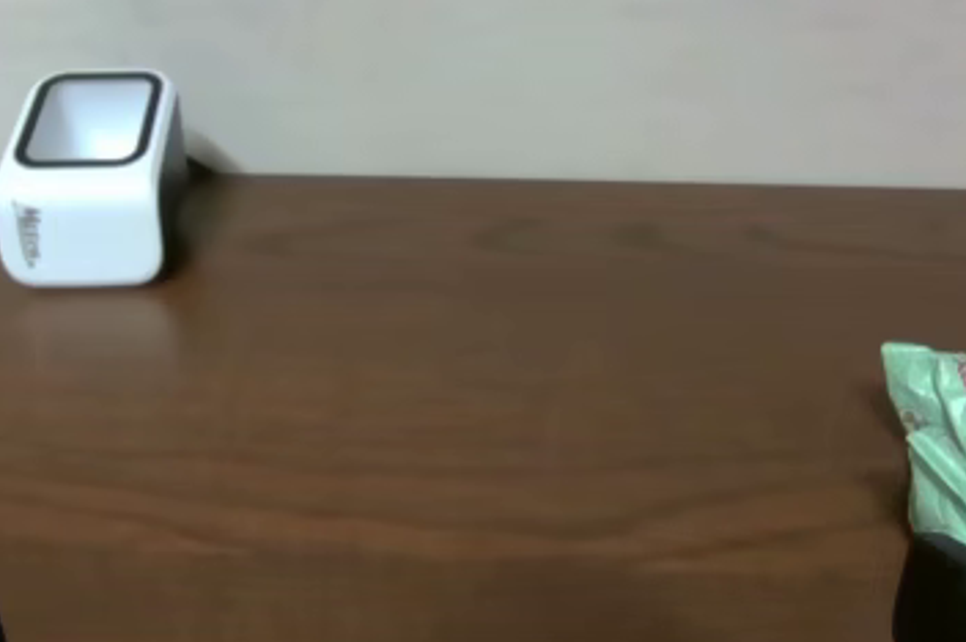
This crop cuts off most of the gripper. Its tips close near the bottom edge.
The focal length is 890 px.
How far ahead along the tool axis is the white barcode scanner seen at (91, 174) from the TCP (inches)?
14.5
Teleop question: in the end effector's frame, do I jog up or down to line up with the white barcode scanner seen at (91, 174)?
down
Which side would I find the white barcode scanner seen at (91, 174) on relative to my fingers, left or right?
left
